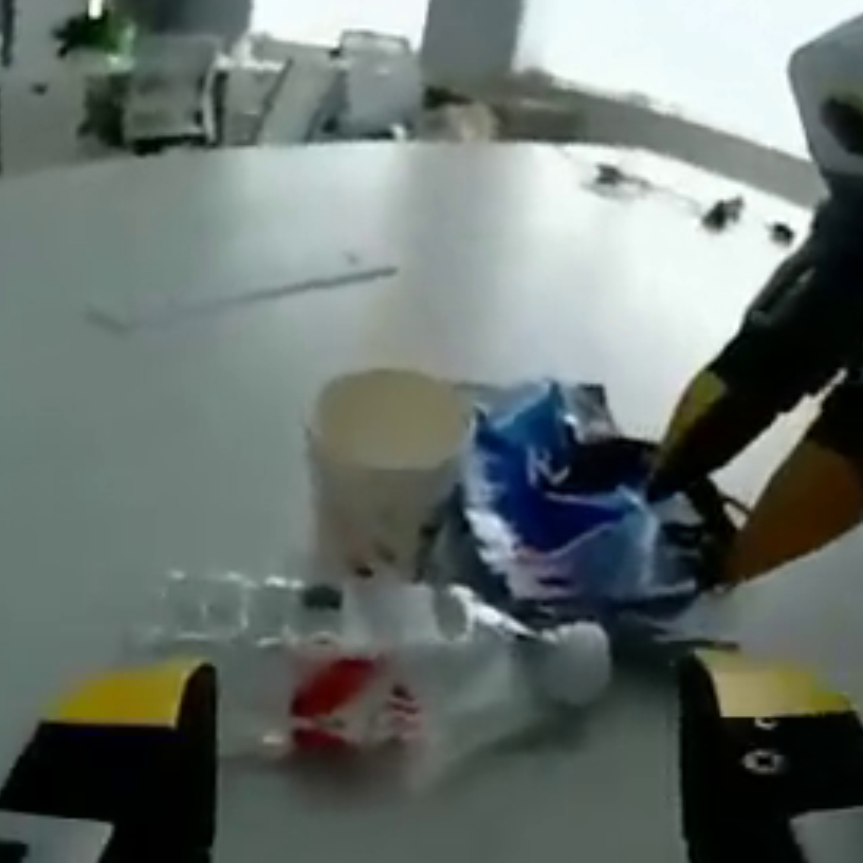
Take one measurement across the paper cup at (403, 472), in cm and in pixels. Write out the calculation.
Actual size ≈ 5.4 cm
Opposite edges: (312, 472), (455, 472)
Size in the image = 455 - 312 = 143 px
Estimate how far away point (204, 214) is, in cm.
73.7
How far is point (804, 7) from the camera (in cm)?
184.9
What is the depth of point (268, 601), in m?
0.21
